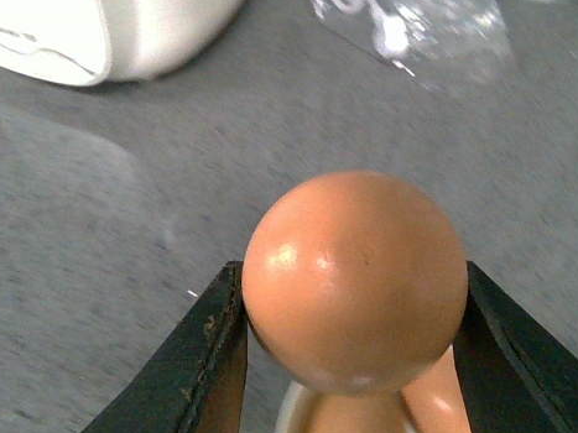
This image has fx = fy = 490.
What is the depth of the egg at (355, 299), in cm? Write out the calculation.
Real size ≈ 4.0 cm
Edges: (355, 171), (355, 394)
Size in pixels = 394 - 171 = 223 px
Distance from the camera = focal length × real size / size in pixels = 490 × 4.0 / 223 = 8.8 cm
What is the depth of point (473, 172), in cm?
32.6
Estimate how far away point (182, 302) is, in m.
0.259
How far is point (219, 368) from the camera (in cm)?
7.4
